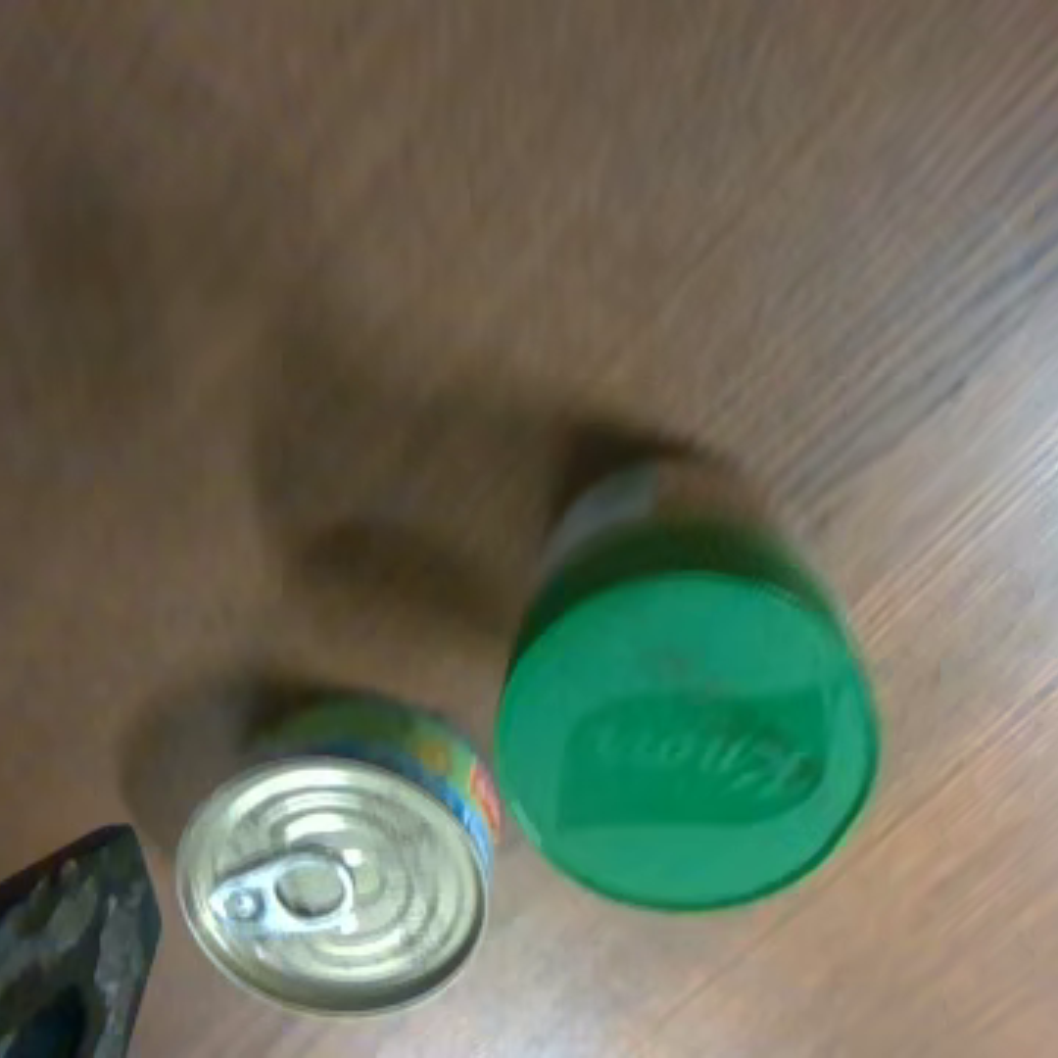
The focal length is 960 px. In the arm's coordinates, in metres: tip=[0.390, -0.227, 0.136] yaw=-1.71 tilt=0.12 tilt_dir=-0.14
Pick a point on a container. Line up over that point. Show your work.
Container: at (689, 745)
Spot straight below the gripper: (651, 624)
Offset right in the picture ~ 0.007 m
Offset up in the picture ~ -0.021 m
Picture right, in the arm's axes = (cos(yaw), sin(yaw)) = (cos(-1.71), sin(-1.71)) = (-0.139, -0.990)
Picture up, in the arm's axes = (-sin(yaw), cos(yaw)) = (0.990, -0.139)
Move = offset right * picture right + offset up * picture up = 0.007 * (-0.139, -0.990) + (-0.021) * (0.990, -0.139) = (-0.022, -0.004) m
Target = tip + move = (0.390, -0.227) + (-0.022, -0.004) = (0.368, -0.231) m
Distance to move = sqrt((-0.022)**2 + (-0.004)**2) = 0.022 m
Already lined up (within 0.02 m)? 0.022 >= 0.02, so no
